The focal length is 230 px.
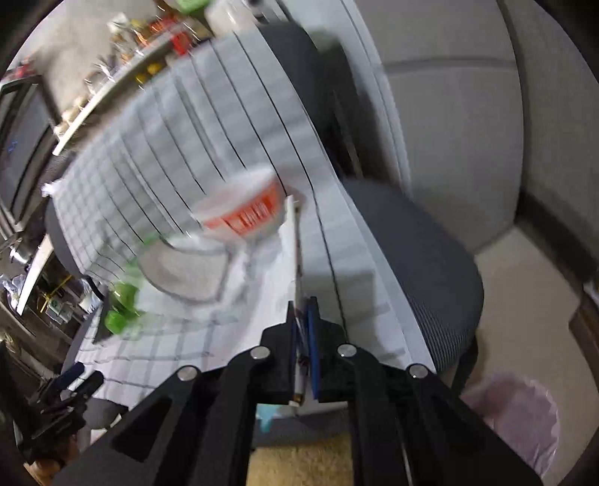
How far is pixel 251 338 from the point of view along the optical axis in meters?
0.20

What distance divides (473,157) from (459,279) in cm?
43.3

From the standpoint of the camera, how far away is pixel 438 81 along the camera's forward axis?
0.918 ft

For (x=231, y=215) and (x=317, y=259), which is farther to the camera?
(x=231, y=215)

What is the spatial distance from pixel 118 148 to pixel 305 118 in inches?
14.37

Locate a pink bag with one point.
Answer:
(520,415)

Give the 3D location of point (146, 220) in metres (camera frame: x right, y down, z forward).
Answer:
(-0.314, -0.066, 0.398)

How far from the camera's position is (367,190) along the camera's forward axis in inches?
12.08

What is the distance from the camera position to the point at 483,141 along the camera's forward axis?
0.36 meters

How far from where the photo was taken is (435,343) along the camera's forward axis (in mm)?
131

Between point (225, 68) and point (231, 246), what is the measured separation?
315mm

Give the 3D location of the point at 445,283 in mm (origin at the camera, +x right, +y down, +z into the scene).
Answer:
(119, 25, 160)

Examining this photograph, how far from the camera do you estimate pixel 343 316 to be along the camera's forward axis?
18.3cm

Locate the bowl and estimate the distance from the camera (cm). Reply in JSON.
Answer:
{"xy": [243, 209], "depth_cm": 28.7}

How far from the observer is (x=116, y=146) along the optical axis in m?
0.31

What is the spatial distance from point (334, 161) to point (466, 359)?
354 mm

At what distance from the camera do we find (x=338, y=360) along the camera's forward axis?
7.5cm

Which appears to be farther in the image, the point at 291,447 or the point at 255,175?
the point at 255,175

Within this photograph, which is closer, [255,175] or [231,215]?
[231,215]
